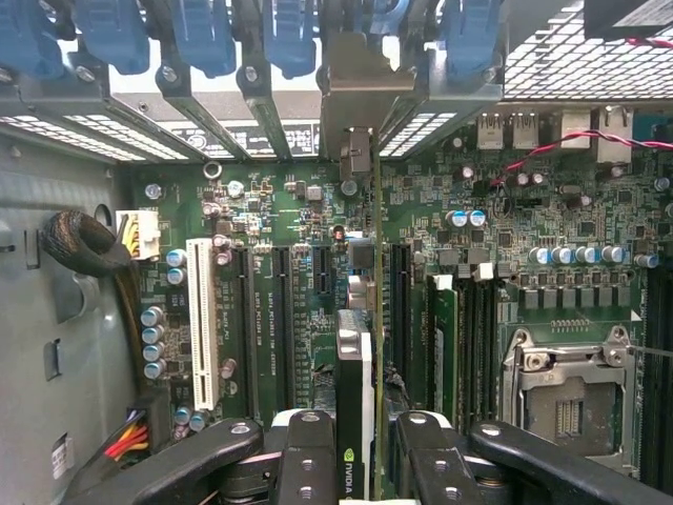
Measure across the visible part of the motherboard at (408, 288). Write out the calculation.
True size ~ 27.4 cm
Opposite edges: (141, 268), (645, 307)
Size in the image = sqrt((645 - 141)**2 + (307 - 268)**2) = 506 px
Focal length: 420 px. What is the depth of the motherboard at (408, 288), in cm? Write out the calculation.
Depth = focal length * true size / size in the image = 420 * 27.4 / 506 = 22.7 cm
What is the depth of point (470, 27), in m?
0.092
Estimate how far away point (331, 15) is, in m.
0.098
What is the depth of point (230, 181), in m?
0.213
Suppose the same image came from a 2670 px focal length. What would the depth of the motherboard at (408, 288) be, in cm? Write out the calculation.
Depth = focal length * true size / size in the image = 2670 * 27.4 / 506 = 144.6 cm
